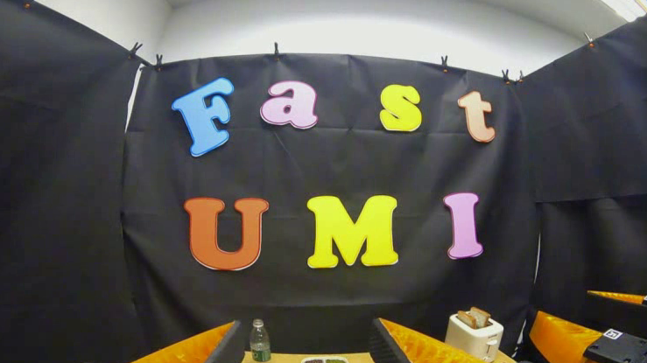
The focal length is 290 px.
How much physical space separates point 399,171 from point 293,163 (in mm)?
401

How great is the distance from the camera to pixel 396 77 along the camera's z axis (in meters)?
1.12

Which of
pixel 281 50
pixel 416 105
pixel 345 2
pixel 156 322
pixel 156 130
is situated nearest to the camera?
pixel 156 322

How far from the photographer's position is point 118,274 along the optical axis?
0.77m

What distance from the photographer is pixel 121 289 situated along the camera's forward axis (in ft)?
2.50

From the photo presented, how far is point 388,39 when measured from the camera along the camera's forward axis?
1334 mm

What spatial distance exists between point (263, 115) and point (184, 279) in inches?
30.26

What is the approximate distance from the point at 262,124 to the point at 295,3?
44.02 inches

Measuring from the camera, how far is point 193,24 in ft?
4.50

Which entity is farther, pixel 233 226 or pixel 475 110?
pixel 475 110

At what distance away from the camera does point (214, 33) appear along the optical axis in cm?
136.0

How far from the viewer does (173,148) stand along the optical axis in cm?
98.3

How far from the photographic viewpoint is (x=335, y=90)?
1.09m

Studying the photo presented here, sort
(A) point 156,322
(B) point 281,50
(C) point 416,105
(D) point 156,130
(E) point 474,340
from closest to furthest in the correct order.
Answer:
(E) point 474,340, (A) point 156,322, (D) point 156,130, (C) point 416,105, (B) point 281,50

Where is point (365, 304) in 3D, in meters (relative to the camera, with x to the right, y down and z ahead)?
(0.154, 0.500, 0.903)

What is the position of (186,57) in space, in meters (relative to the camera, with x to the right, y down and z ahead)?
(-0.714, -0.764, 1.213)

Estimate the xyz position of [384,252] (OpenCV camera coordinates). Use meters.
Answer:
(0.223, 0.288, 0.961)

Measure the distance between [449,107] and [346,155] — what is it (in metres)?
0.54

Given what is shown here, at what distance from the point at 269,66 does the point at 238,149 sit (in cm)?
43.6

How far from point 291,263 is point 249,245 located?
167 millimetres

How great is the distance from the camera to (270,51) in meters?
1.27

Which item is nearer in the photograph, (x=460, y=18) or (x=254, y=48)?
(x=254, y=48)
